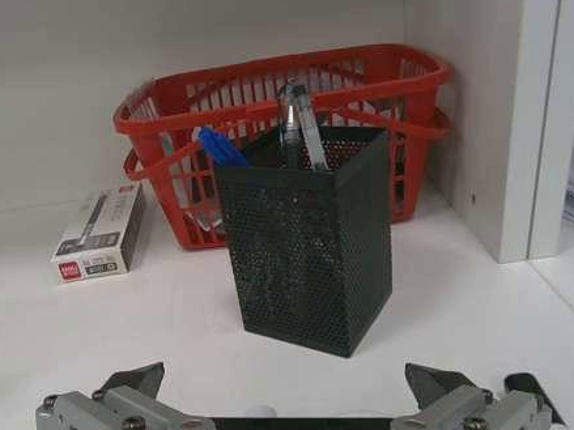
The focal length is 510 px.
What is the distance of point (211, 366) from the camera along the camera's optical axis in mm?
287

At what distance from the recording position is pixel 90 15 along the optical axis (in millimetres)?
484

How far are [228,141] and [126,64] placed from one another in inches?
11.69

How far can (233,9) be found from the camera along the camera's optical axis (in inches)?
19.38

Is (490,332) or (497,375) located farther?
(490,332)

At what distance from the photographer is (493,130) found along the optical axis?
1.095ft

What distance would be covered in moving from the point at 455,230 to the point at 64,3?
402mm

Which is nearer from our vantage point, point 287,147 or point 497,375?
point 497,375

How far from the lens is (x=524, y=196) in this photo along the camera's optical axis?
32.8 centimetres

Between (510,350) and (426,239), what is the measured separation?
0.420 feet

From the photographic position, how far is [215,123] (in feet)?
1.136

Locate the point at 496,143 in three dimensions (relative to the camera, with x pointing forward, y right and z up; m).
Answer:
(0.334, 0.132, 0.045)

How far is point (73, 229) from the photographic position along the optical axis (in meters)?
0.434

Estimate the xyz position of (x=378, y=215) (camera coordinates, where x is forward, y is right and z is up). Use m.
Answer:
(0.288, 0.050, 0.000)

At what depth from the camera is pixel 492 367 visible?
0.862 ft

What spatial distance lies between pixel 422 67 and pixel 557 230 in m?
0.173

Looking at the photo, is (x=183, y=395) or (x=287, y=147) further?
(x=287, y=147)

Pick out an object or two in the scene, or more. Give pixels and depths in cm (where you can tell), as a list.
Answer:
- blue pen (217, 149): 26.0 cm
- red mesh basket (280, 84)
